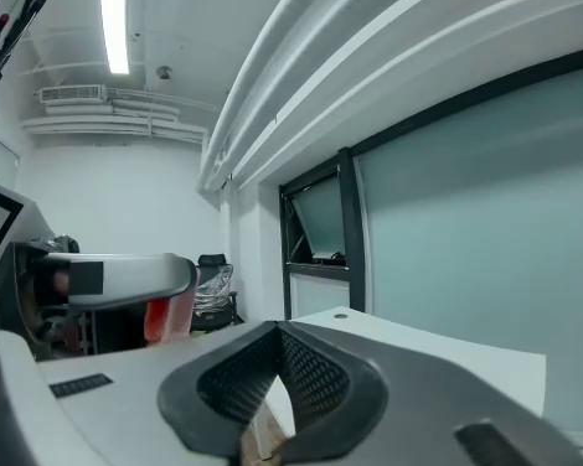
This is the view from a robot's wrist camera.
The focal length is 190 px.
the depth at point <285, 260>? 1942 mm
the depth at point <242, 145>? 1427 mm
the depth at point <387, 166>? 1069 mm
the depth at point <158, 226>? 2146 mm
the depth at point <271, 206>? 1919 mm
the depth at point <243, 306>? 2296 mm
